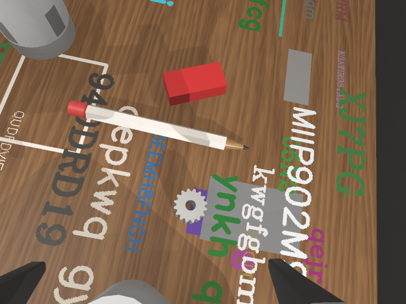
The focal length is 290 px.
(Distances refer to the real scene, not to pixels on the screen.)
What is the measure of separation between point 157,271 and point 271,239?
0.079 metres

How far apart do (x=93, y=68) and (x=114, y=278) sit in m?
0.152

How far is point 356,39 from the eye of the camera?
0.254 m

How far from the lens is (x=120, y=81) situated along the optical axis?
0.219 meters

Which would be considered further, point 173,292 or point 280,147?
point 280,147

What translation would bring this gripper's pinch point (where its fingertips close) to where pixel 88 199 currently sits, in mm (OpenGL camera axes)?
(-55, 23, -53)

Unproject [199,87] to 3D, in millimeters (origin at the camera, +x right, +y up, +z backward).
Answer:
(-3, 47, -209)

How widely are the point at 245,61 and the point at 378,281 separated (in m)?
0.679

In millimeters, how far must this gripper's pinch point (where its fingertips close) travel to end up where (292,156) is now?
128

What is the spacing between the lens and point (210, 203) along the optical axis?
199mm

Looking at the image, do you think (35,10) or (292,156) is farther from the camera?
(292,156)

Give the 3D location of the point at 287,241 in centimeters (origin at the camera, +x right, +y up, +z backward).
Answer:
(5.8, -6.2, -19.6)

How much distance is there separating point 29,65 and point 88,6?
0.069 m

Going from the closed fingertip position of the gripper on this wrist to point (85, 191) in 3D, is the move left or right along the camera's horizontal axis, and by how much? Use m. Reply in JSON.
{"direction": "left", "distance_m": 0.058}

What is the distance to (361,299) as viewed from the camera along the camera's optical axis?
19.0 cm

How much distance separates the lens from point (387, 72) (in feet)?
2.571

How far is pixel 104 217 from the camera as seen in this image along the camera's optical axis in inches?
7.45

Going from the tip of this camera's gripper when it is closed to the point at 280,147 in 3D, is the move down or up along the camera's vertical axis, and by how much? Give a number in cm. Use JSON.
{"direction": "up", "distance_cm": 5.8}

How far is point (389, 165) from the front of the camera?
70.3 cm

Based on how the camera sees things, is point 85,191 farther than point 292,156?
No

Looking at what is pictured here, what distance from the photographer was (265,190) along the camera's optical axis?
0.205m

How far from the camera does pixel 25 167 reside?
194 mm

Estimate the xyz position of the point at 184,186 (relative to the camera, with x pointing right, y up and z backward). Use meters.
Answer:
(-0.013, -0.024, -0.200)

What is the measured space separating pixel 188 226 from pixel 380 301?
0.674 m

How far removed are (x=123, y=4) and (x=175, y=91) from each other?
0.326 ft
